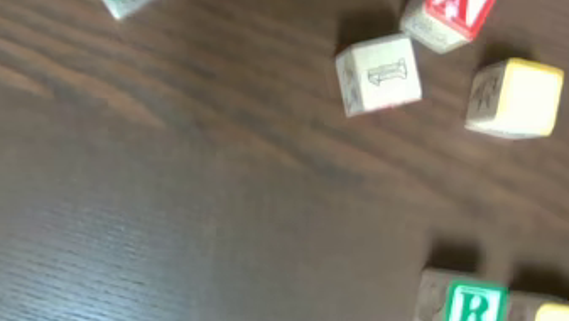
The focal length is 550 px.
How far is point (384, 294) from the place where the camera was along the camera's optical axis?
29.5 centimetres

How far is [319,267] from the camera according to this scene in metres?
0.289

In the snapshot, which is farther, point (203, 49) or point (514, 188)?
point (514, 188)

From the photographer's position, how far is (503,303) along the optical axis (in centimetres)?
27.6

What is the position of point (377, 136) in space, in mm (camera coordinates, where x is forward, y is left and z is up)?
(296, -47, 12)

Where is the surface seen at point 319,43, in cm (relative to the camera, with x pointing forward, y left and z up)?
(29.1, -1.7, 6.0)

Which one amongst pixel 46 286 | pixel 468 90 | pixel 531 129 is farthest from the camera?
pixel 468 90

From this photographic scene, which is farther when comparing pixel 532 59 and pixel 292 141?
pixel 532 59

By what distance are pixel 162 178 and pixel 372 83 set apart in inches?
4.38

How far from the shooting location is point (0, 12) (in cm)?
25.9

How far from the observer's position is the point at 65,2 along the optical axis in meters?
0.265

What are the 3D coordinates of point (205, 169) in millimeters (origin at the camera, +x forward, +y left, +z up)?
(278, 41, -5)

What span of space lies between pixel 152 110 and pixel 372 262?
0.456 ft

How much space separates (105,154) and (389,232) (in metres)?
0.153

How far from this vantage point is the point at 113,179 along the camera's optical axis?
0.879 ft

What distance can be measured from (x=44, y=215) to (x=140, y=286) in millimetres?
60

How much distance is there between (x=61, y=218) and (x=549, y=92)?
0.809ft

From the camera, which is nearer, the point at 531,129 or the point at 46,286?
the point at 46,286

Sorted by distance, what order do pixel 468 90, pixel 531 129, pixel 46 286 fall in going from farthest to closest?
pixel 468 90, pixel 531 129, pixel 46 286

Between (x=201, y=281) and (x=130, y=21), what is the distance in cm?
13.6

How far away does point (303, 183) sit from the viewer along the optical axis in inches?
11.33

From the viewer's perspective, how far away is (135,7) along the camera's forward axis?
0.268m

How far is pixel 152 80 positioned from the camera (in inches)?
10.75
